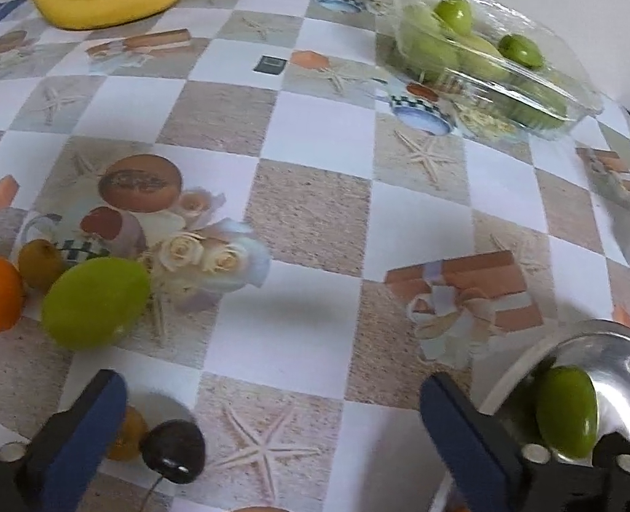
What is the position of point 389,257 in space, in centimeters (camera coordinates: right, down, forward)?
(4.0, 0.1, 20.0)

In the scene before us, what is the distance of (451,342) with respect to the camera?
0.606ft

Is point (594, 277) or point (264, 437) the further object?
point (594, 277)

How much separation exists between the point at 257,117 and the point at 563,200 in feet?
0.77

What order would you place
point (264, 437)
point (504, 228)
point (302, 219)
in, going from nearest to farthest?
point (264, 437), point (302, 219), point (504, 228)

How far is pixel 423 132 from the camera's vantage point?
245mm

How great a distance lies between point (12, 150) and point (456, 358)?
31.4 cm

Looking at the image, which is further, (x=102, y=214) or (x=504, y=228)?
(x=504, y=228)

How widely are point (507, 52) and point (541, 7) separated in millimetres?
106

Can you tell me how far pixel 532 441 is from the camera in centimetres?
16.3

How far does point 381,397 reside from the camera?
0.17 meters

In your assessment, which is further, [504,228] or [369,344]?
[504,228]

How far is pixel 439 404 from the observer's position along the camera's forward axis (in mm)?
95

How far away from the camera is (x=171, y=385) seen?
0.16 metres

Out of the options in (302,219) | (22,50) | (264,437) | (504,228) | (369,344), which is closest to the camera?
(264,437)

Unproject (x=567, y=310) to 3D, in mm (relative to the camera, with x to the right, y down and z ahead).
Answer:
(167, 33, 205)

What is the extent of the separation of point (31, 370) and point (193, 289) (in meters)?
0.10

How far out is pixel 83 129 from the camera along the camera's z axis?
21.0 cm

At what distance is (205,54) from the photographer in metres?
0.26

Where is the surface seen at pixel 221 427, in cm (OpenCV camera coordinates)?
(-4.0, 7.7, 15.2)

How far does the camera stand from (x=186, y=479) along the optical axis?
126 millimetres

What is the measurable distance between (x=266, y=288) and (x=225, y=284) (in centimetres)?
2.0

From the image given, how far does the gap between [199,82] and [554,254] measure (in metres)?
0.27
